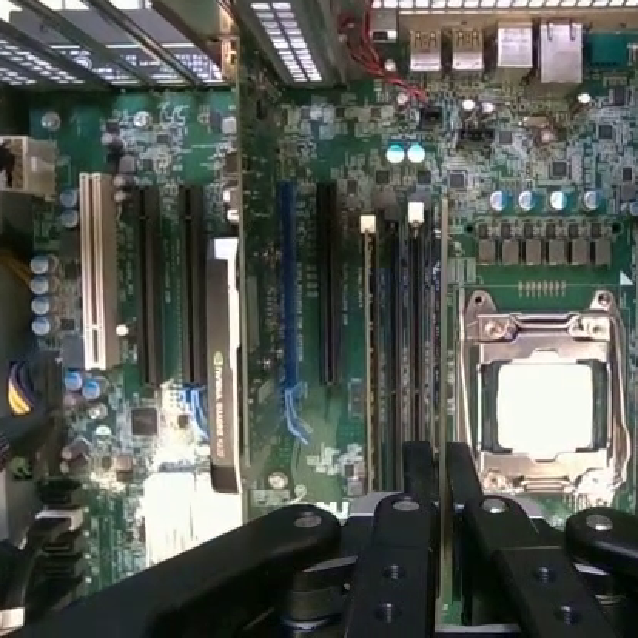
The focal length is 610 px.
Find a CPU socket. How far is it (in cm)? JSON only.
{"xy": [540, 410], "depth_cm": 27.0}
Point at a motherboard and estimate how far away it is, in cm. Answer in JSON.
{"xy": [290, 284], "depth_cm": 27.3}
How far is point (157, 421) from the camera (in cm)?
27.8
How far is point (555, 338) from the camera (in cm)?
27.1
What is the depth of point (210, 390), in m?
0.207
